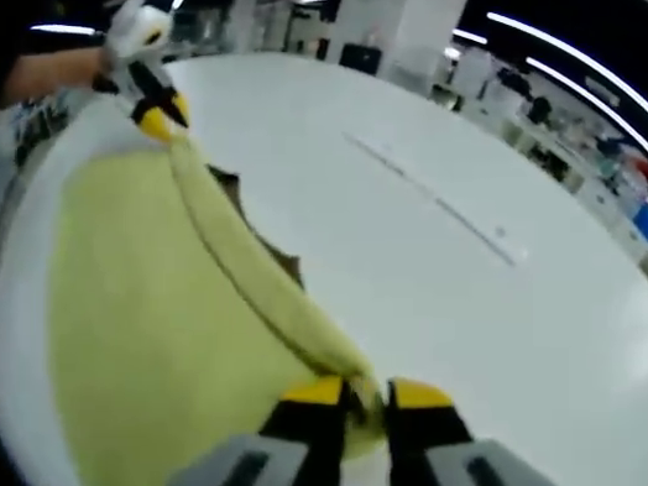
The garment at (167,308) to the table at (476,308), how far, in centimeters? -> About 22.0 cm.
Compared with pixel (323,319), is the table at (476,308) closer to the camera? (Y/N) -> N.
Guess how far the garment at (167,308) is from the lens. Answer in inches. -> About 5.2 in.
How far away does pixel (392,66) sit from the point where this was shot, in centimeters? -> About 217.0 cm.
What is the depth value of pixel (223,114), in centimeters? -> About 39.2 cm.
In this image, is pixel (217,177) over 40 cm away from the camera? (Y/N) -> N.
